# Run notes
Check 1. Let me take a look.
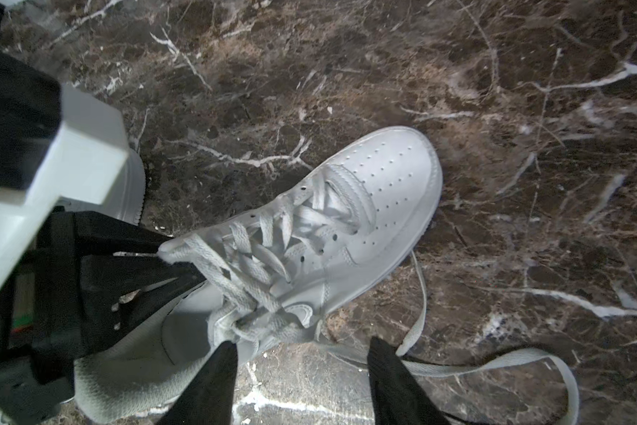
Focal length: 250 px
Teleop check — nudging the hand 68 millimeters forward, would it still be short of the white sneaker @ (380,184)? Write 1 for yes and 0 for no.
1
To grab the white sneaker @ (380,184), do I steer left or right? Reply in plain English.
From what I can see, right.
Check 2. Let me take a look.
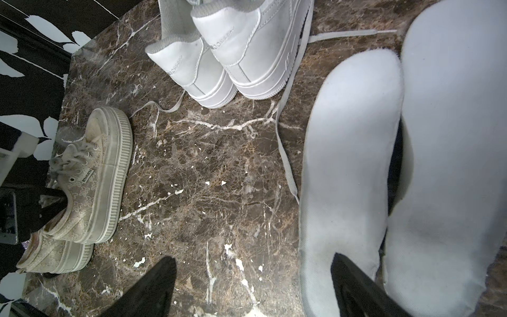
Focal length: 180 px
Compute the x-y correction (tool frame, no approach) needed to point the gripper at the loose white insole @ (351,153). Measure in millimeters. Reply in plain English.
Move 98 millimeters to the right and 18 millimeters up to align with the loose white insole @ (351,153).
